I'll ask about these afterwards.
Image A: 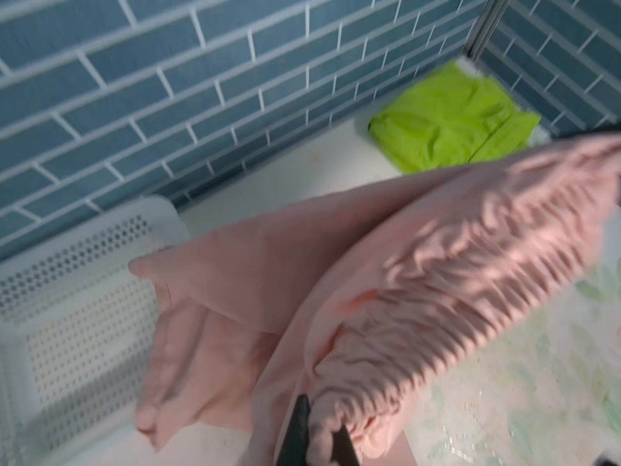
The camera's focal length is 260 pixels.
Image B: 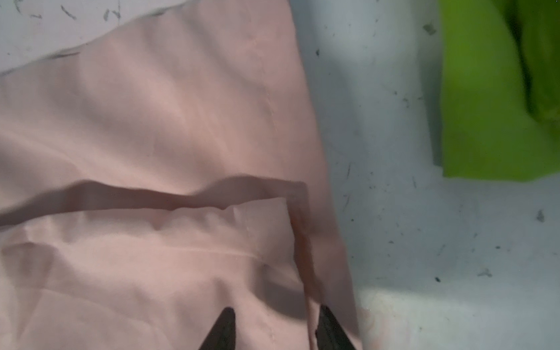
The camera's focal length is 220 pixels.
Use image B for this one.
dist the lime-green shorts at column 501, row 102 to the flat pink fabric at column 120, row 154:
15.8 cm
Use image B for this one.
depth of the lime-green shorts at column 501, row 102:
8.6 cm
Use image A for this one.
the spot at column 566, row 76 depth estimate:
57.6 cm
